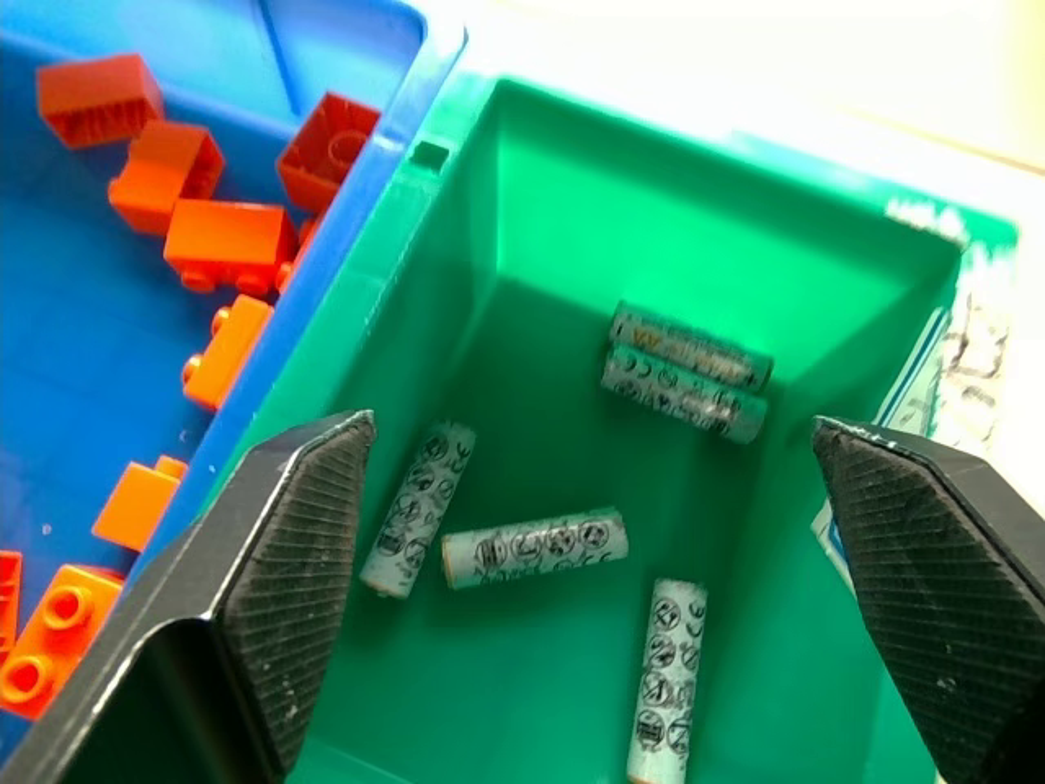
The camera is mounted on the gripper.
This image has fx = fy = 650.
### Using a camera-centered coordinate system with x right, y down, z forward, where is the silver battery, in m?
[0.001, 0.043, 0.174]

